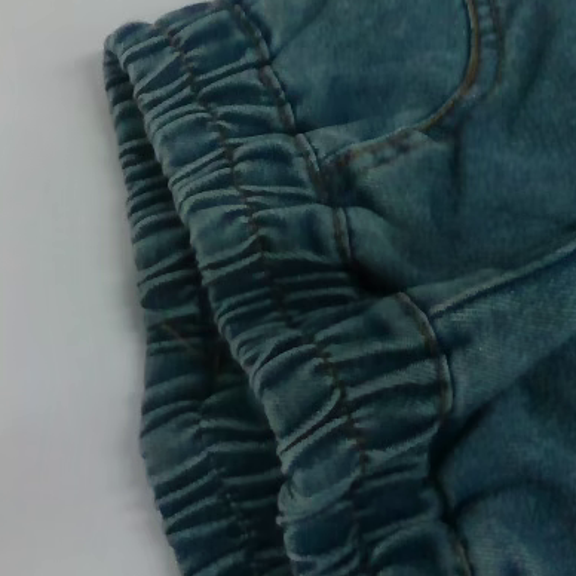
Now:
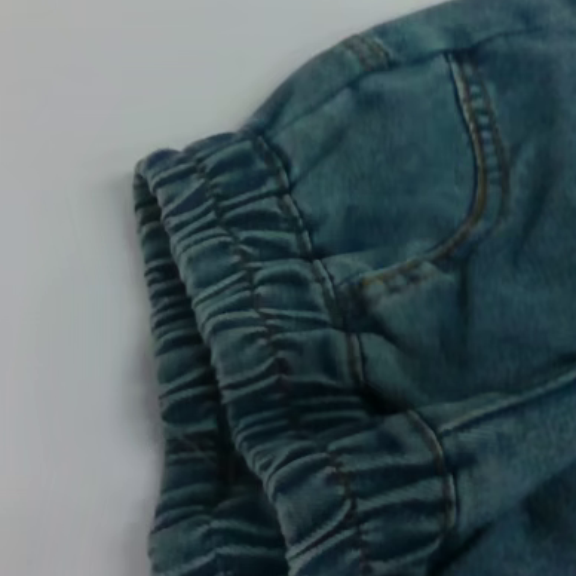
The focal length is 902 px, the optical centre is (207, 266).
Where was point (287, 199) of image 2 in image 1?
[267, 71]
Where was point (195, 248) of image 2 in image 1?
[170, 126]
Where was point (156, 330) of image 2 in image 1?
[133, 214]
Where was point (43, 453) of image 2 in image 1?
[19, 346]
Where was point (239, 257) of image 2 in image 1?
[218, 134]
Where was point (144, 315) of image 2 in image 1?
[120, 199]
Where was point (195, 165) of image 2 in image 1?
[168, 38]
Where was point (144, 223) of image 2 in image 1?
[117, 102]
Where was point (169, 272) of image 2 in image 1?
[145, 153]
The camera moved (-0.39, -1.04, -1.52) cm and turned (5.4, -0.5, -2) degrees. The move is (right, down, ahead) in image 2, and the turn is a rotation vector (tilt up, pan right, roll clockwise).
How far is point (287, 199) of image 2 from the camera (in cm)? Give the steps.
Same point in image 1: (267, 71)
Lens distortion: small
Corrected for the turn = (267, 71) rotated by (-5.4, 0.5, 2) degrees = (279, 161)
Disparity in y = 161 - 199 = -38 px
Pixels from centre = 161 - 266 = -105 px
Depth = (focal length · move down - pixels from centre · move ahead) / disparity = (902 · (-1.04) - (-105) · (-1.52)) / (-38) = (-938.08 - 159.6) / (-38) = -1097.68 / (-38) = 28.9 cm
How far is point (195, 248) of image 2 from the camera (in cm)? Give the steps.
Same point in image 1: (170, 126)
Lens distortion: small
Corrected for the turn = (170, 126) rotated by (-5.4, 0.5, 2) degrees = (182, 211)
Disparity in y = 211 - 248 = -37 px
Pixels from centre = 211 - 266 = -55 px
Depth = (focal length · move down - pixels from centre · move ahead) / disparity = (902 · (-1.04) - (-55) · (-1.52)) / (-37) = (-938.08 - 83.6) / (-37) = -1021.68 / (-37) = 27.6 cm
